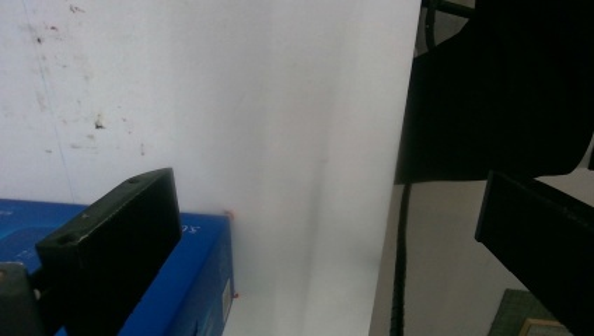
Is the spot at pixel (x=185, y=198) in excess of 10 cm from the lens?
yes
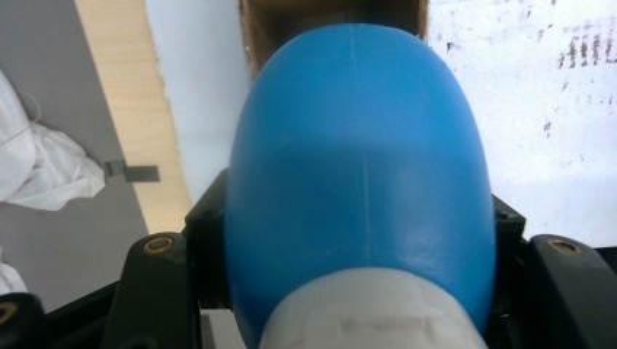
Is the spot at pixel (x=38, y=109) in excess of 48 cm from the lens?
yes
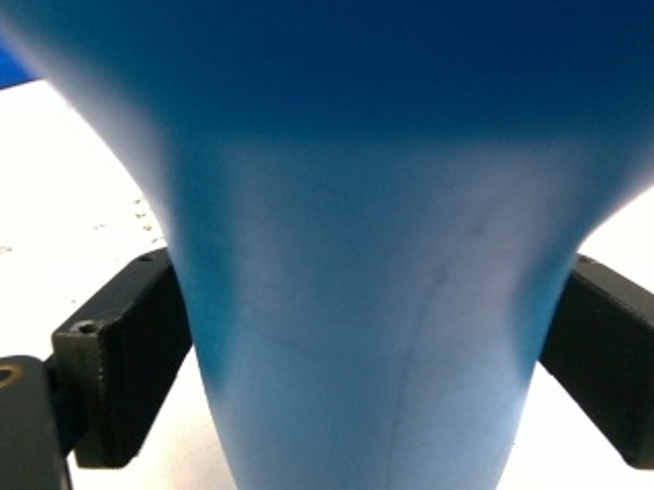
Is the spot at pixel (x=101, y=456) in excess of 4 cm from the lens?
yes
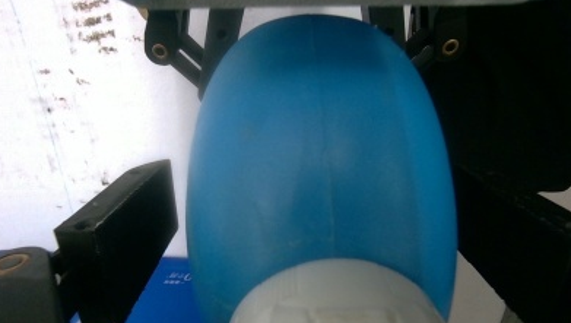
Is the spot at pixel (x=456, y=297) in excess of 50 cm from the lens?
yes
